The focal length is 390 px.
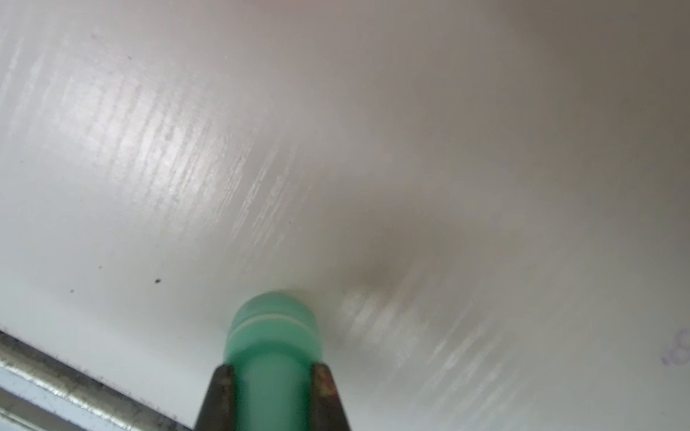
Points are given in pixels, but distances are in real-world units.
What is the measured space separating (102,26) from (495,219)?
0.361 ft

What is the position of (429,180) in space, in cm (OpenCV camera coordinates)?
(2.1, -0.9, 10.8)

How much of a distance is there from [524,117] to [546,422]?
90 mm

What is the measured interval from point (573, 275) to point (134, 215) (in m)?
0.12

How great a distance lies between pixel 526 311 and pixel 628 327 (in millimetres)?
29

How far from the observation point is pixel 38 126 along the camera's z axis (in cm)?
8.7

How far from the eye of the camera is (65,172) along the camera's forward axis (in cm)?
9.2

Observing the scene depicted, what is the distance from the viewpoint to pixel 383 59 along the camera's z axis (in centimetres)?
9.5

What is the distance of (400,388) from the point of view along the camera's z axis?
13.0cm

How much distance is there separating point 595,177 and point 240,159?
91 mm

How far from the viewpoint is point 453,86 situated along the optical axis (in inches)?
3.93

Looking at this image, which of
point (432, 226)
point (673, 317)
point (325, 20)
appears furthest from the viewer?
point (673, 317)

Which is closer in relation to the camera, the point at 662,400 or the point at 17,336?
the point at 17,336

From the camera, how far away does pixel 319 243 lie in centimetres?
11.0

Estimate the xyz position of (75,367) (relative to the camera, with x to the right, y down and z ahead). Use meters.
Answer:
(-0.084, 0.044, 0.114)

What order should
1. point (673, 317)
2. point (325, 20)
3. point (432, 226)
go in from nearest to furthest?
point (325, 20) < point (432, 226) < point (673, 317)

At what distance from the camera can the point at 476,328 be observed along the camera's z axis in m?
0.13

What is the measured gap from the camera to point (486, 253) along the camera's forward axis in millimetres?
117

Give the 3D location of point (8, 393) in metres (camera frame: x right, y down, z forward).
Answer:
(-0.107, 0.053, 0.114)

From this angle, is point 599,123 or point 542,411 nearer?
point 599,123

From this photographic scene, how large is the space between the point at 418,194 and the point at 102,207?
85 mm

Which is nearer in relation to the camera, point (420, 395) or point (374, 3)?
point (374, 3)

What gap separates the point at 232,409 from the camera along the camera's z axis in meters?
0.08
